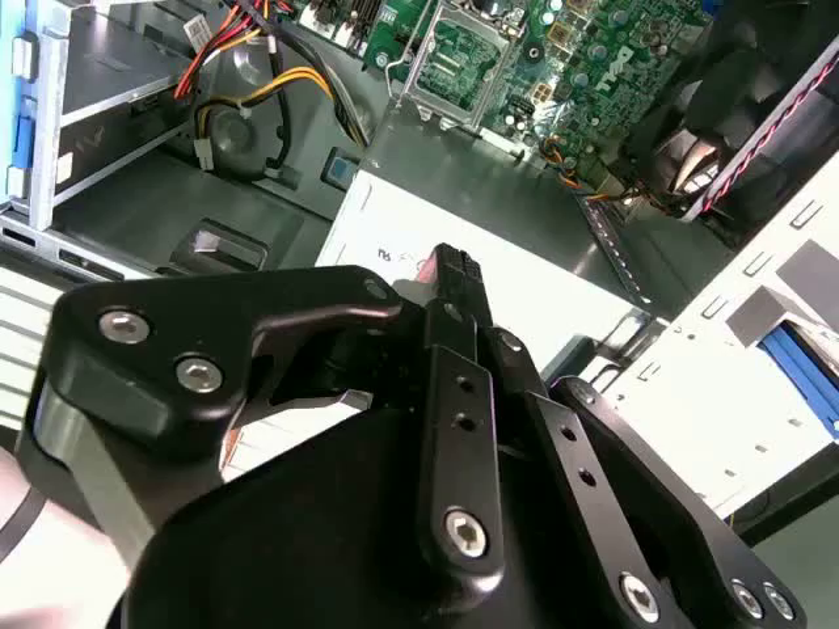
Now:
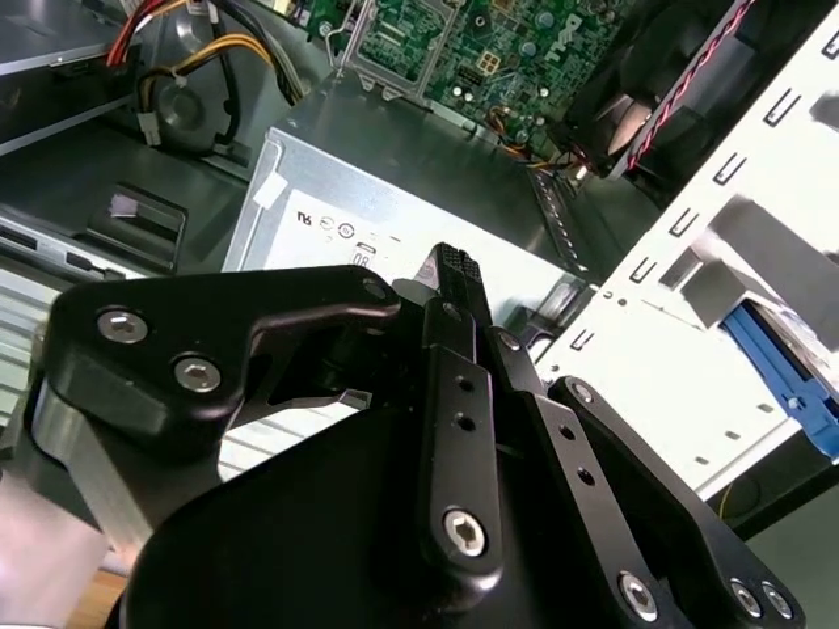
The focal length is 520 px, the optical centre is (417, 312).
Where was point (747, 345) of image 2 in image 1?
[787, 364]
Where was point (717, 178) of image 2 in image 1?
[794, 223]
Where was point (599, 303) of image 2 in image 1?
[669, 337]
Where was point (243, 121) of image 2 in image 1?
[293, 145]
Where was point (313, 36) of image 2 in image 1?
[369, 65]
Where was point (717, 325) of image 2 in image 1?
[756, 345]
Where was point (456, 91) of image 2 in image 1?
[509, 119]
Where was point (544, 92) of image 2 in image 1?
[595, 121]
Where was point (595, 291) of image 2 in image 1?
[665, 326]
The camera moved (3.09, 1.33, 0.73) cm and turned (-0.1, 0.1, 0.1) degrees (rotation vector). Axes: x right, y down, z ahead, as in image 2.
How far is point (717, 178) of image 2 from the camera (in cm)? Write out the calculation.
Same point in image 1: (794, 223)
Lens distortion: small
With the camera's turn undone = (794, 223) rotated by (0.1, -0.1, -0.1) degrees = (793, 222)
Disparity in x = 793 − 717 = 76 px
Pixels from centre = 793 − 417 = 376 px
Depth = (focal length × move right − pixels from centre × move ahead) ÷ disparity = (520 × 3.09 − 376 × 0.73) ÷ 76 = (1606.8 − 274.48) ÷ 76 = 1332.32 ÷ 76 = 17.5 cm
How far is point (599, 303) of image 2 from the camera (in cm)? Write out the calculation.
Same point in image 1: (669, 337)
Lens distortion: small
With the camera's turn undone = (669, 337) rotated by (0.1, -0.1, -0.1) degrees = (668, 336)
Disparity in x = 668 − 599 = 69 px
Pixels from centre = 668 − 417 = 251 px
Depth = (focal length × move right − pixels from centre × move ahead) ÷ disparity = (520 × 3.09 − 251 × 0.73) ÷ 69 = (1606.8 − 183.23) ÷ 69 = 1423.57 ÷ 69 = 20.6 cm
